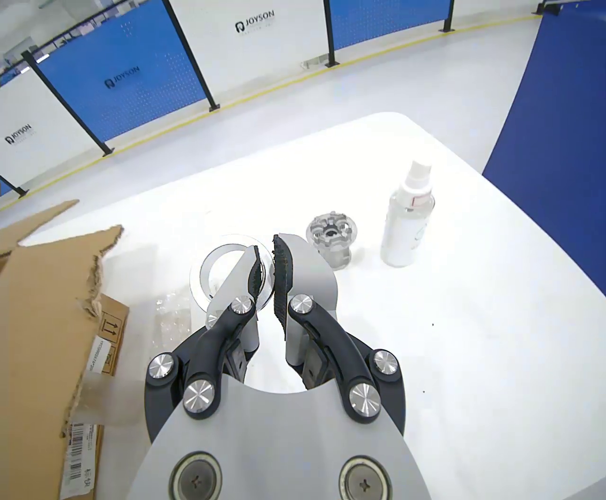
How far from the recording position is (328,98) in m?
1.996

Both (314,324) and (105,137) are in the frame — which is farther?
(105,137)

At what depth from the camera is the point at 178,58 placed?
212.0cm

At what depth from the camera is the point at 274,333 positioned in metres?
0.261

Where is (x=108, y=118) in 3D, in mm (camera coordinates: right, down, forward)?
(-1963, -1351, 2384)

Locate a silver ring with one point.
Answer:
[207,272]

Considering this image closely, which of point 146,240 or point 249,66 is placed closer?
point 146,240

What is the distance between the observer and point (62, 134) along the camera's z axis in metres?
2.394

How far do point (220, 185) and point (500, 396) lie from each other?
0.501 metres

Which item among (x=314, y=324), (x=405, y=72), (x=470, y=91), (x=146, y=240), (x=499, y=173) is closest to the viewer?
(x=314, y=324)

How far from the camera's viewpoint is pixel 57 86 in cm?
205.9

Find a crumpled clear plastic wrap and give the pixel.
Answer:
(165, 316)

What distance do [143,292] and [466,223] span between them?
1.542 ft

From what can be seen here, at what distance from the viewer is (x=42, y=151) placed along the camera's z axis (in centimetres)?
246.1

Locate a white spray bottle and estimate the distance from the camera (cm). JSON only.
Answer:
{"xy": [408, 217], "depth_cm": 20.8}

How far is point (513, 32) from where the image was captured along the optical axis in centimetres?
202.6

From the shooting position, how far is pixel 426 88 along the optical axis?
1713 millimetres

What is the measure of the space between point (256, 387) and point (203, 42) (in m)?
2.869

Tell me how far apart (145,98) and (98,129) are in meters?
0.673

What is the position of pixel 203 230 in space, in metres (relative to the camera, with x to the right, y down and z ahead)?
(-0.152, -0.021, 0.399)
